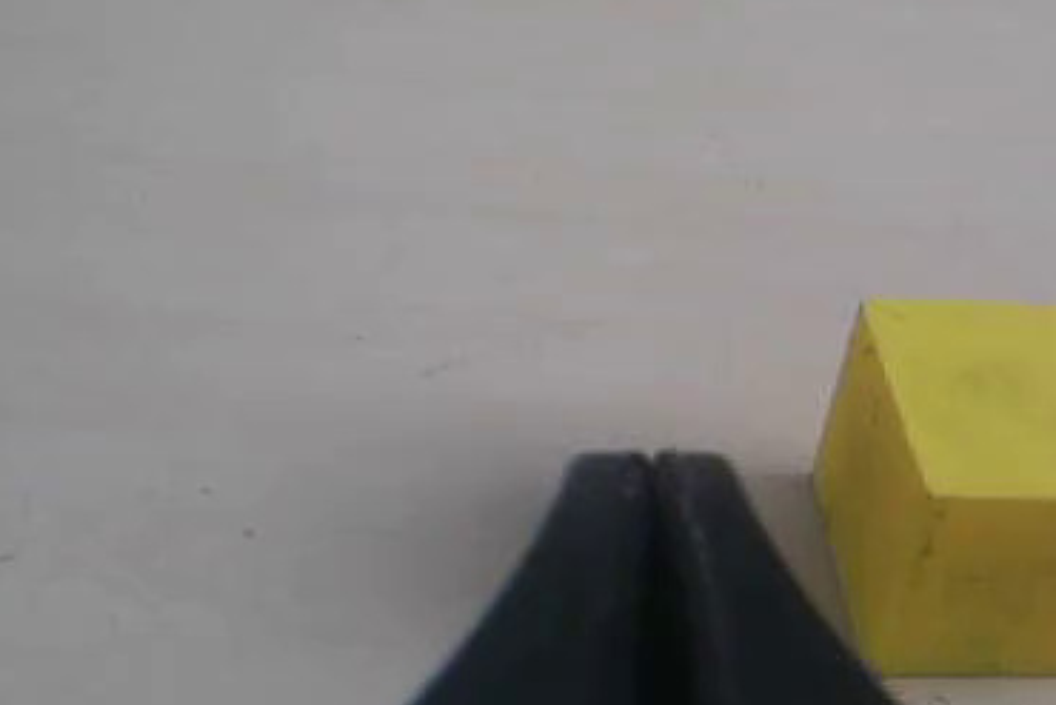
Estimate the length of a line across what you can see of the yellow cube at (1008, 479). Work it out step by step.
Real size: about 8.2 cm
Opposite edges: (1008, 303), (1008, 677)
Apparent size = 677 - 303 = 374 px
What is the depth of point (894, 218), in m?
0.446
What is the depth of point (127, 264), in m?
0.386
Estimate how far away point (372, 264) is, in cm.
39.8
